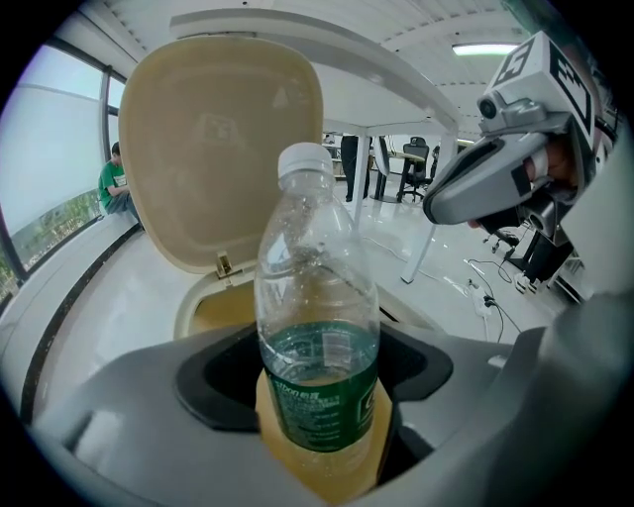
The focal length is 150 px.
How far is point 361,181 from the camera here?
2.730 feet

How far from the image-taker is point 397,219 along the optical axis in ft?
4.905

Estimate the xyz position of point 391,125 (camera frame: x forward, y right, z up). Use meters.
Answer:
(0.547, 0.364, 0.613)

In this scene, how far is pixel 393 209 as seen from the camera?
180.5cm

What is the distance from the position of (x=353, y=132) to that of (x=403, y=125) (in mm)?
281

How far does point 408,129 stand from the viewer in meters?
0.498

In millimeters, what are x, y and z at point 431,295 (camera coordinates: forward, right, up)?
(634, 584, -223)

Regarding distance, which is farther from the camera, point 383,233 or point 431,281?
point 383,233

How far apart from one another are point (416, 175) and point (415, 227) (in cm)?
153.1

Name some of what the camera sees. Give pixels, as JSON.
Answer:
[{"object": "cream trash bin", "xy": [199, 312]}, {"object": "seated person", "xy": [114, 183]}, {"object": "clear plastic bottle", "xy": [317, 328]}]

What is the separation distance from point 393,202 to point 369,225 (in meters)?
1.192

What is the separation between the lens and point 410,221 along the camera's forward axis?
4.808 ft

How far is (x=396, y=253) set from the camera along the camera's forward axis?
37.08 inches

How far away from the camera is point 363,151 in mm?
766

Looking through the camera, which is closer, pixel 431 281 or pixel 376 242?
pixel 431 281

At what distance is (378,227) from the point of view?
1.297 meters

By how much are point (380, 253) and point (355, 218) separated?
291 millimetres

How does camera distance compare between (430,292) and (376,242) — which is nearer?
(430,292)
